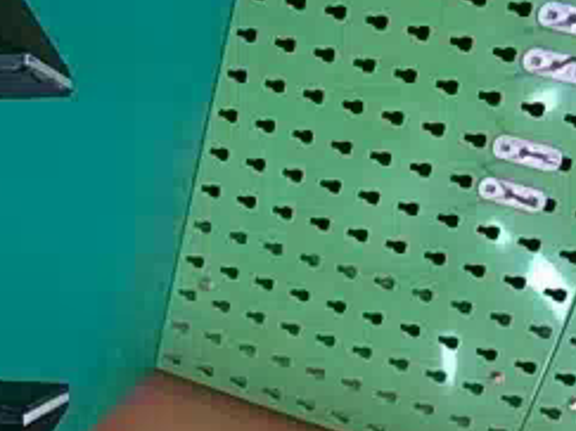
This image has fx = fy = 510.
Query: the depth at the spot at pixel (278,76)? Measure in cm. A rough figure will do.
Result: 64 centimetres
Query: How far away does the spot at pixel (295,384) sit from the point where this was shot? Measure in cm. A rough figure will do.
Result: 70 centimetres
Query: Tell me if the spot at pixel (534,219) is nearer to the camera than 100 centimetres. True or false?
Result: true
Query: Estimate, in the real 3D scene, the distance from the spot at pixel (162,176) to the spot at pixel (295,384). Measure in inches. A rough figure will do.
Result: 13 inches
